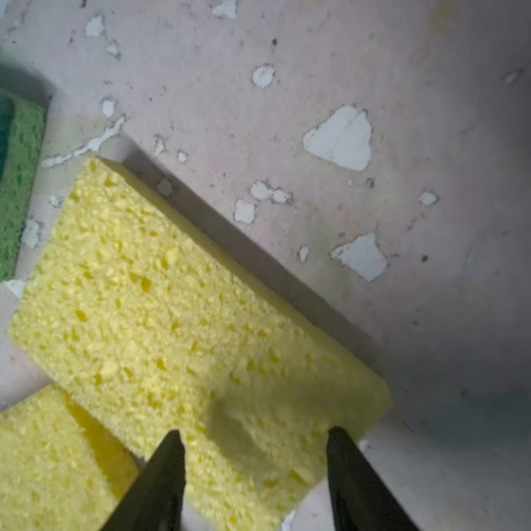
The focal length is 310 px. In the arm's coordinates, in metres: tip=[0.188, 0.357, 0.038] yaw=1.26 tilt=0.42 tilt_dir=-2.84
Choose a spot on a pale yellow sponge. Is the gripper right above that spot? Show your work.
Pale yellow sponge: at (171, 344)
Spot straight below the gripper: (253, 429)
Error right in the picture ≈ -0.027 m
Error up in the picture ≈ 0.025 m
Picture right, in the arm's axes = (cos(yaw), sin(yaw)) = (cos(1.26), sin(1.26)) = (0.306, 0.952)
Picture up, in the arm's axes = (-sin(yaw), cos(yaw)) = (-0.952, 0.306)
Move = error right · picture right + error up · picture up = -0.027 · (0.306, 0.952) + 0.025 · (-0.952, 0.306) = (-0.032, -0.018) m
New position = tip + move = (0.188, 0.357) + (-0.032, -0.018) = (0.156, 0.339) m
Length of the move = √((-0.032)² + (-0.018)²) = 0.037 m
Lined up (within 0.02 m)? 0.037 ≥ 0.02, so no
